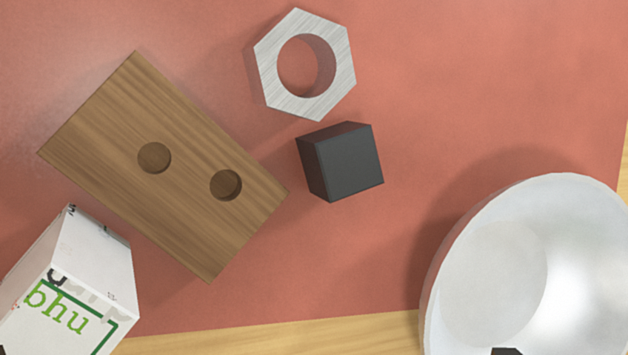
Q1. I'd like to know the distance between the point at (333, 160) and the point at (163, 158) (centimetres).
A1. Roughly 7 cm.

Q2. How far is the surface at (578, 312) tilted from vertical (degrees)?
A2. Roughly 43 degrees.

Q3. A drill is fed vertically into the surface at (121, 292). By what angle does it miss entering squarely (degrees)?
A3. Roughly 90 degrees.

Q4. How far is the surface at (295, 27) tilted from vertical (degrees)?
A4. Roughly 90 degrees.

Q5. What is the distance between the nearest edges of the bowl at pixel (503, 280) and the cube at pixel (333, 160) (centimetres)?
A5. Roughly 4 cm.

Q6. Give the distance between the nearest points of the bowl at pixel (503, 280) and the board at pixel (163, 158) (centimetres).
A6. Roughly 7 cm.

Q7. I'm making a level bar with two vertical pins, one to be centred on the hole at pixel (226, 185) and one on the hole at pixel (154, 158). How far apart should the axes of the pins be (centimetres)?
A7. Roughly 3 cm.

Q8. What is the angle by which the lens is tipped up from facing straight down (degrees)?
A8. Roughly 23 degrees.

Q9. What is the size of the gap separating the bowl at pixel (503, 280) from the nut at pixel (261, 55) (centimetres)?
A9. Roughly 7 cm.

